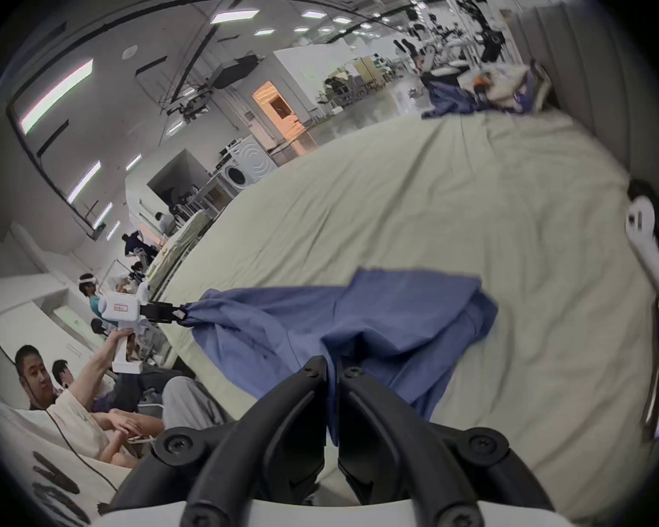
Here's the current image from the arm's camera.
The distance between the lens and the spot at pixel (x=374, y=87) is 16.6 ft.
The depth of the spot at pixel (x=508, y=242) is 0.7 ft.
The estimated depth of the spot at pixel (x=242, y=180) from the camera is 10.3 ft.
As the crow flies, the spot at pixel (x=413, y=123) to the spot at pixel (x=242, y=180) is 10.3 ft.
In camera coordinates, the spot at pixel (x=166, y=231) has a depth of 12.9 ft.
